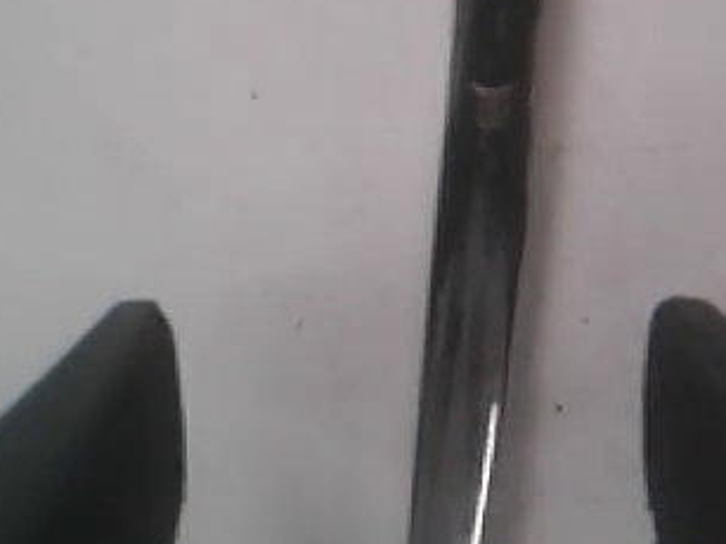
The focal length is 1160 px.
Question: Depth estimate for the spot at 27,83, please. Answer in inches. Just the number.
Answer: 5.6

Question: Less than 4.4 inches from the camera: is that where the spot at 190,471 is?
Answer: no

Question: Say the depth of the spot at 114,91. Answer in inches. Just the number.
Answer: 5.6

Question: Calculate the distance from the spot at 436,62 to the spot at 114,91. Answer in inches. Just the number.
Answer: 1.5

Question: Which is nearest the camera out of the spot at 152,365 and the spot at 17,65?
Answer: spot at 152,365

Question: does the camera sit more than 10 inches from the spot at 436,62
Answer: no

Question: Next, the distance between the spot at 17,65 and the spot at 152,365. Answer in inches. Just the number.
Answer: 1.8

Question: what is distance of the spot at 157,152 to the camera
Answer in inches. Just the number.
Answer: 5.7

